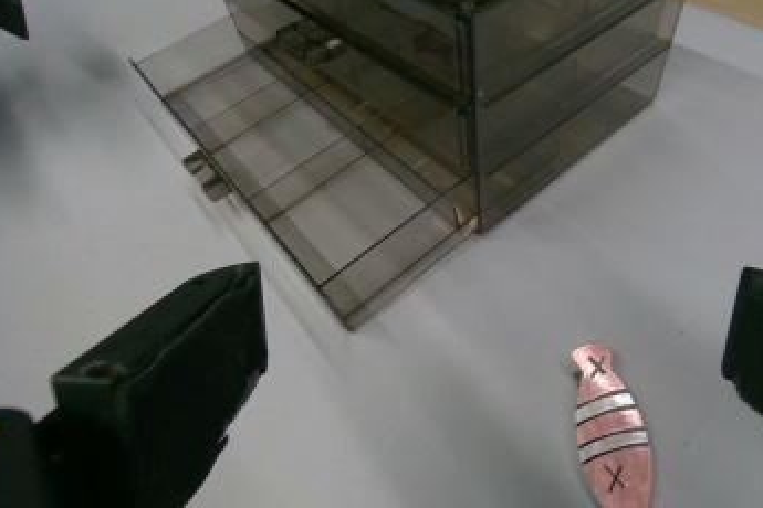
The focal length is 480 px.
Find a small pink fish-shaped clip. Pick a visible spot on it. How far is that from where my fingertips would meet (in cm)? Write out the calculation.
Where the fingertips would meet: pixel (481, 270), depth: about 11.2 cm
Small pink fish-shaped clip: pixel (615, 453), depth: about 15.6 cm
Ahead = object depth - fingertip depth = 15.6 - 11.2 = 4.4 cm
Right of the fingertips: about 4.7 cm
Down from the fingertips: about 6.3 cm
Straight-line distance = sqrt(ahead^2 + right^2 + down^2) = sqrt(4.4^2 + 4.7^2 + 6.3^2) = 9.0 cm
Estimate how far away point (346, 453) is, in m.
0.168
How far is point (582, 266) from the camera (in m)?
0.205
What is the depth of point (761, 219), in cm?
21.0
